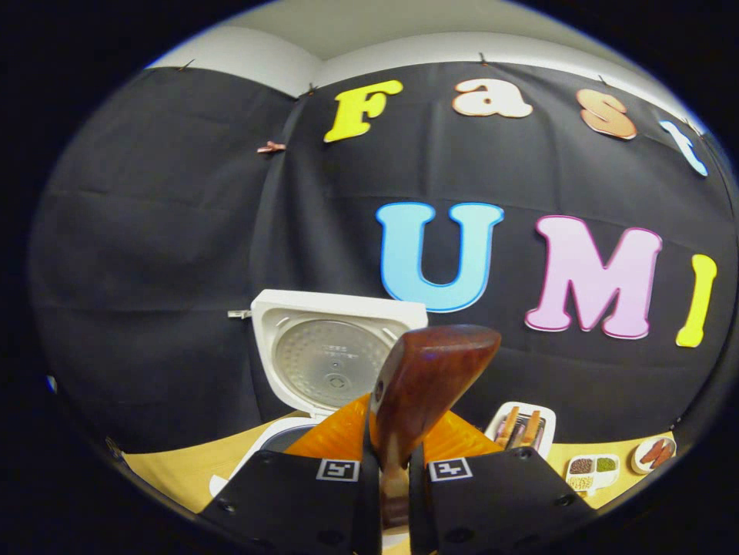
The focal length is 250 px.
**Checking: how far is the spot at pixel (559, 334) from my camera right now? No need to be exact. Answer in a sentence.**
The camera is separated from the spot at pixel (559, 334) by 44 centimeters.

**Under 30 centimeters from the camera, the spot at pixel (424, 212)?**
No

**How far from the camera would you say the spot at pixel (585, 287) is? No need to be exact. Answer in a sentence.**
In camera coordinates, the spot at pixel (585, 287) has a depth of 41 centimeters.

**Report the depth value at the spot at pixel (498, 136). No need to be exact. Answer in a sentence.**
In this image, the depth of the spot at pixel (498, 136) is roughly 49 centimeters.

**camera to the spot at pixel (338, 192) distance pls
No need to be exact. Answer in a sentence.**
The spot at pixel (338, 192) appears at a camera distance of 72 centimeters.

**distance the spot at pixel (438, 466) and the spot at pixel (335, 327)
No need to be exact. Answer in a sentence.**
The Euclidean distance from the spot at pixel (438, 466) to the spot at pixel (335, 327) measures 26 centimeters.

